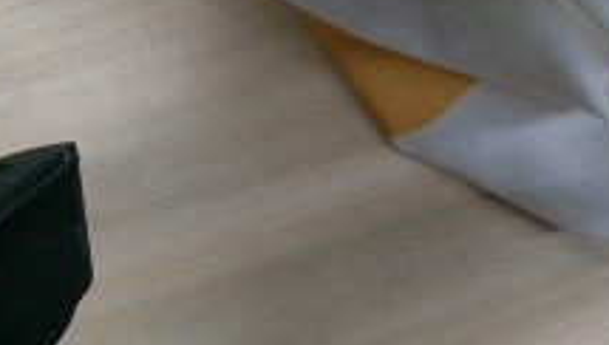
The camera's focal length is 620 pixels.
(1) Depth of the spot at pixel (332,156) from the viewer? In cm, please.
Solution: 14.3 centimeters
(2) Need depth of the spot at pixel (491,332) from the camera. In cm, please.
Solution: 13.5 centimeters
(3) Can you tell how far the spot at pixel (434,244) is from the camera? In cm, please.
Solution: 13.9 centimeters
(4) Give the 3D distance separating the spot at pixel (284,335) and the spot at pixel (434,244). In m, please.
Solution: 0.039 meters
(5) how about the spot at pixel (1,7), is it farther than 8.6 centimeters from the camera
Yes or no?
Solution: Yes
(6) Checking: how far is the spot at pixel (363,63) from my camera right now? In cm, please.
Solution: 13.1 centimeters
